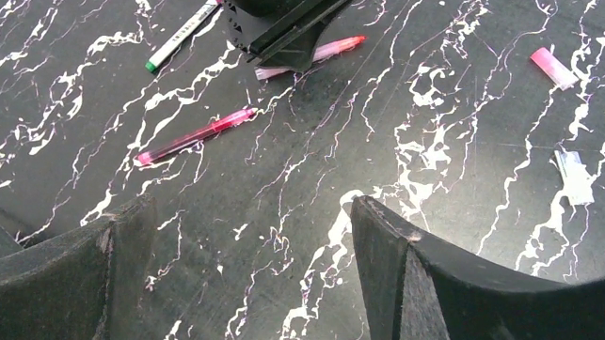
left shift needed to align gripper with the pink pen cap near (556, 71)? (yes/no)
No
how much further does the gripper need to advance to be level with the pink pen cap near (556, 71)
~18.4 centimeters
